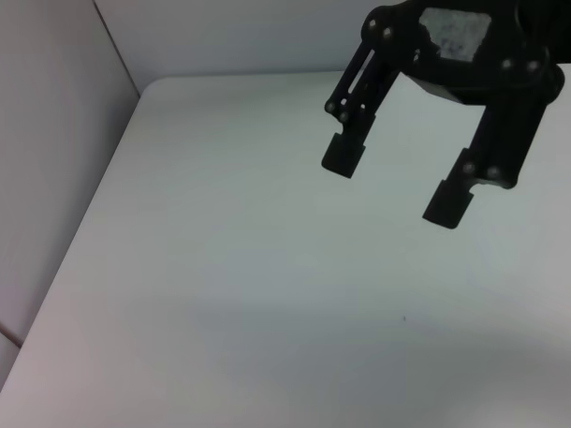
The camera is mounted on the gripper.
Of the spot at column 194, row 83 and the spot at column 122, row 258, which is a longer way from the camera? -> The spot at column 194, row 83.
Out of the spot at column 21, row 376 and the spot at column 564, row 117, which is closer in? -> The spot at column 21, row 376.
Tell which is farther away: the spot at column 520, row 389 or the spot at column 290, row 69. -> The spot at column 290, row 69.
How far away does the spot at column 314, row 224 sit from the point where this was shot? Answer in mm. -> 591 mm.
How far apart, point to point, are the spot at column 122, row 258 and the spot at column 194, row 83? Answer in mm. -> 285 mm.
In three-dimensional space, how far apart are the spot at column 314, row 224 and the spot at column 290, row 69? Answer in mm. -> 305 mm.
